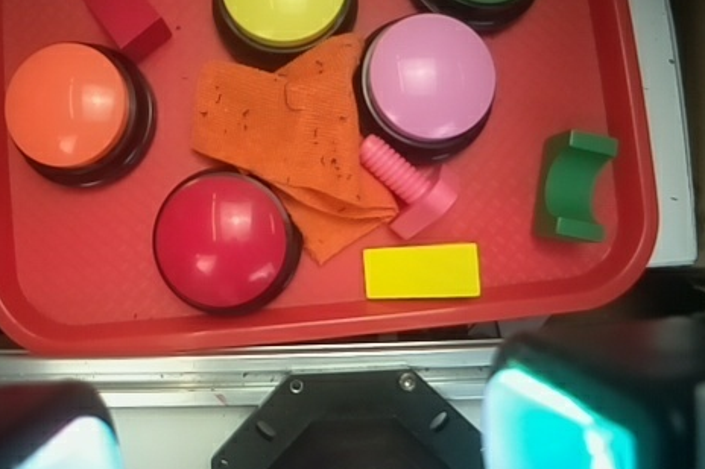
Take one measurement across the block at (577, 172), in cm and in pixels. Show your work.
Physical size ≈ 6.3 cm
Edges: (566, 240), (584, 132)
Apparent size = √((584 − 566)² + (240 − 132)²) = 109 px
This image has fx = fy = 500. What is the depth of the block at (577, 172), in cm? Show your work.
Depth = focal length × physical size / apparent size = 500 × 6.3 / 109 = 28.9 cm
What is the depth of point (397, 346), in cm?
28.4
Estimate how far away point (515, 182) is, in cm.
30.5
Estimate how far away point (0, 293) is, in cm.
28.3
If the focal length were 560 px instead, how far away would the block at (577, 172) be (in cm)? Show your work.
Depth = focal length × physical size / apparent size = 560 × 6.3 / 109 = 32.4 cm
